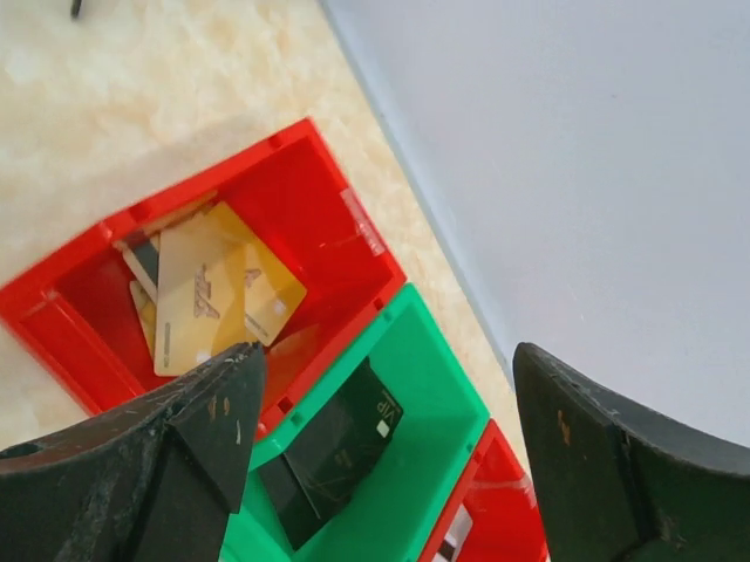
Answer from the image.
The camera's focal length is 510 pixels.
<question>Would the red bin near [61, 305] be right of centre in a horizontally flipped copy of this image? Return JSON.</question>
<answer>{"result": "yes"}</answer>
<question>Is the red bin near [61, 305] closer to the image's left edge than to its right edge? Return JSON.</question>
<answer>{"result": "yes"}</answer>
